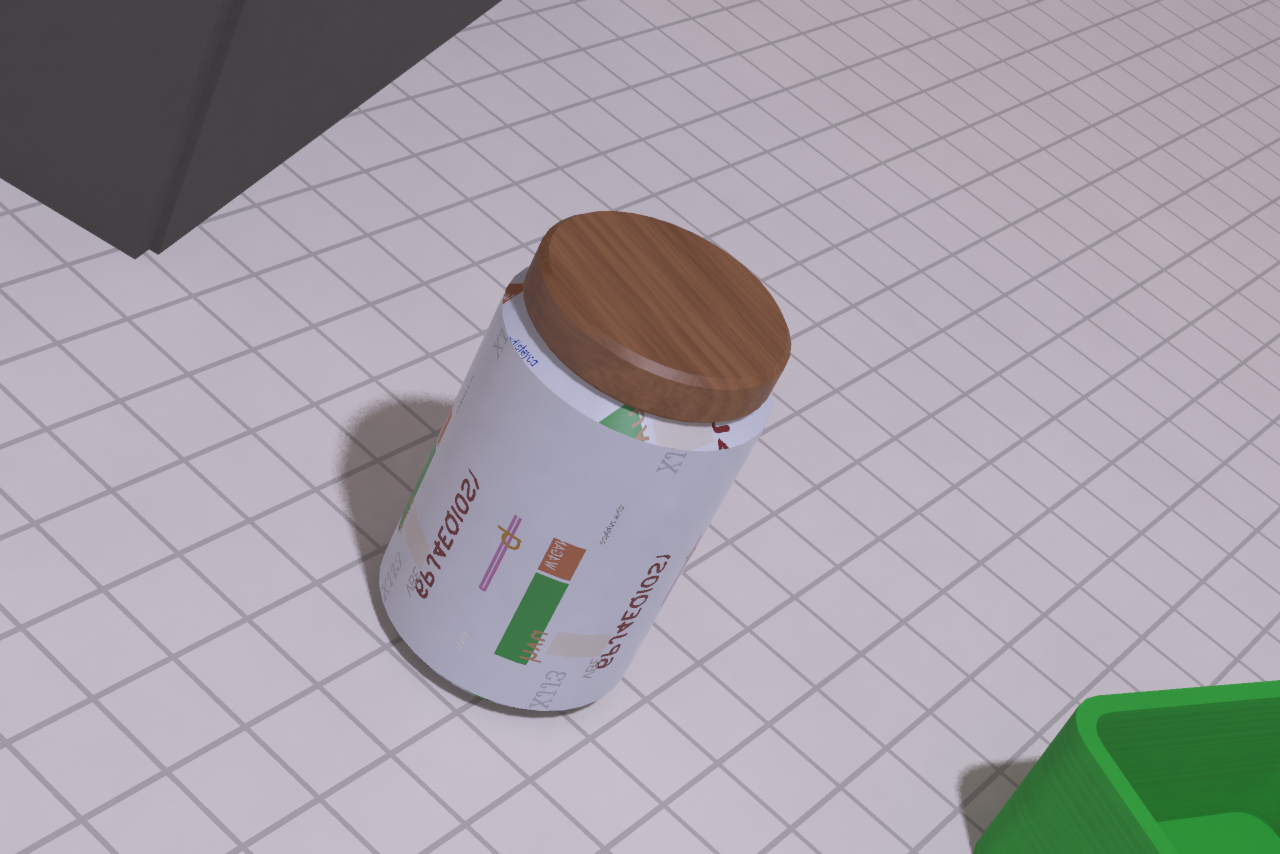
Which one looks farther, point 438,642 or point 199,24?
point 199,24

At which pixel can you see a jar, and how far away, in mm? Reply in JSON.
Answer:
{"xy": [583, 460], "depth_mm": 565}

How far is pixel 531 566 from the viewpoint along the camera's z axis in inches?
23.09

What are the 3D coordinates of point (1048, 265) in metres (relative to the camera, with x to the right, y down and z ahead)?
(0.174, -0.069, 0.959)

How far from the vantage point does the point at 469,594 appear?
59.8 cm

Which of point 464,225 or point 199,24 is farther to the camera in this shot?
point 464,225

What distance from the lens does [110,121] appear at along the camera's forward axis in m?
0.689

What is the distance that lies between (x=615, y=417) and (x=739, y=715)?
0.453 feet

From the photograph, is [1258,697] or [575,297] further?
[1258,697]

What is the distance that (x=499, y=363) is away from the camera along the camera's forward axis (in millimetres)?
575

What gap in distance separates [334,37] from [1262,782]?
1.275 feet

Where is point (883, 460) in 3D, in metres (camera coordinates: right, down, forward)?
(0.086, 0.012, 0.794)

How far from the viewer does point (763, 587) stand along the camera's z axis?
711 mm

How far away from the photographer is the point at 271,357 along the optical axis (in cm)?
70.0

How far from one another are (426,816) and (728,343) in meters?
0.145

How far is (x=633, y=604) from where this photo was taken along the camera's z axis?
1.976 feet

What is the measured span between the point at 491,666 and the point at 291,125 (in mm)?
247

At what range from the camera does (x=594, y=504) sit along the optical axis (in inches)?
22.53
